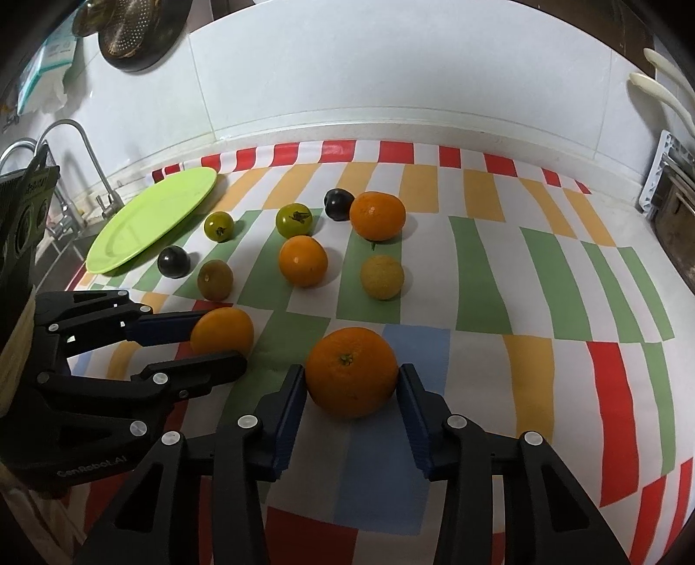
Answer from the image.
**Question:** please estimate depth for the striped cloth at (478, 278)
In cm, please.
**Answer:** 16.4

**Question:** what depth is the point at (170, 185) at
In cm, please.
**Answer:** 31.2

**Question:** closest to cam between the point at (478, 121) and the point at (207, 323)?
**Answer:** point at (207, 323)

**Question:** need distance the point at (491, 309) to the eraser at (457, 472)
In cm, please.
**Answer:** no eraser visible

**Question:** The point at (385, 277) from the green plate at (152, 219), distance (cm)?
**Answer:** 31.5

